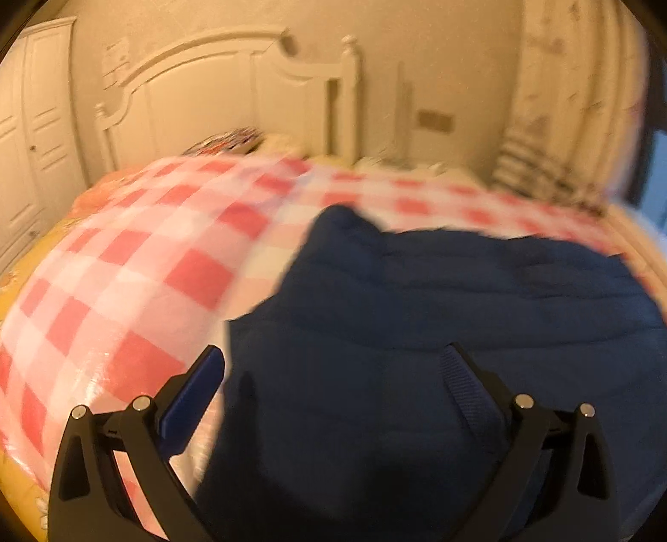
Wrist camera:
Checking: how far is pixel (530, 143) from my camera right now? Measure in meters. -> Depth: 0.675 meters.
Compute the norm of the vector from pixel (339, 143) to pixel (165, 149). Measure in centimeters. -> Estimated: 93.7 centimeters.
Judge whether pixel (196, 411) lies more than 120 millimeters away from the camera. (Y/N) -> N
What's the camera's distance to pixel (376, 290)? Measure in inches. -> Approximately 6.8 inches.
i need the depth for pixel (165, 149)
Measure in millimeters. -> Its depth is about 1095 millimeters.
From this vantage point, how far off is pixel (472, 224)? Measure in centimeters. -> Roughly 35.7 centimeters.
